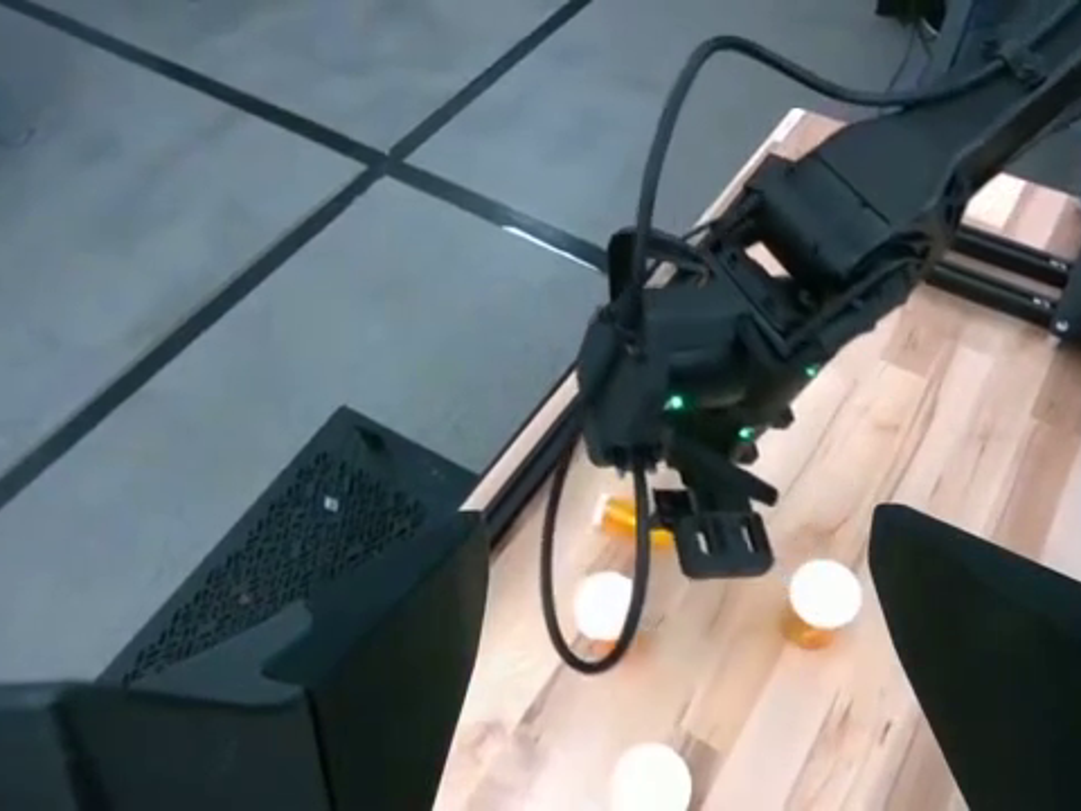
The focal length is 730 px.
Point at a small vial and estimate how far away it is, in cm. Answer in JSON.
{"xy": [613, 519], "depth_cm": 57.8}
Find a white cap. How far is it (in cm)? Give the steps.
Location: (823, 582)
Edges: (789, 594), (861, 594)
Size in pixels = 861 - 789 = 72 px
Real size ≈ 4.6 cm
Depth = focal length * real size / size in pixels = 730 * 4.6 / 72 = 46.6 cm
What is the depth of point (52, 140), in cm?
231.0
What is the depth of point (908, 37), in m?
2.391
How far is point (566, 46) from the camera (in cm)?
248.2
